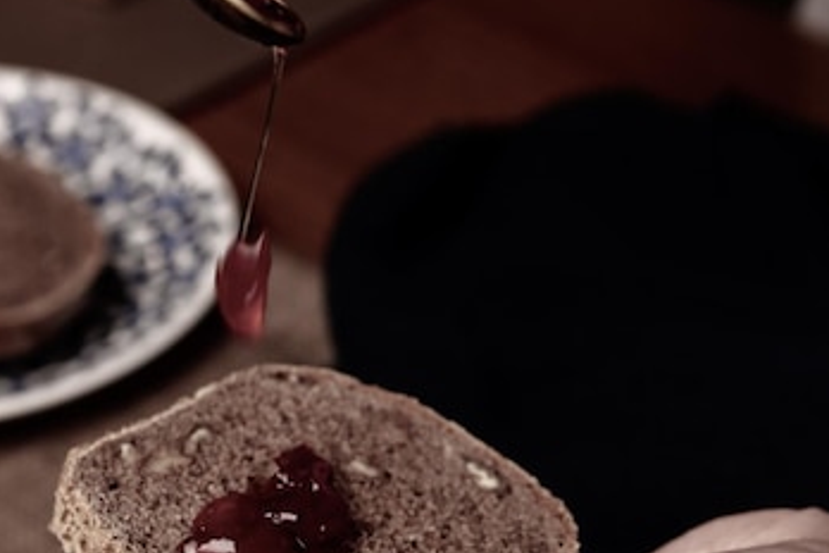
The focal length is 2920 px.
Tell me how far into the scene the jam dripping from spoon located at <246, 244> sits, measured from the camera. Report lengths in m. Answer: approx. 0.66 metres
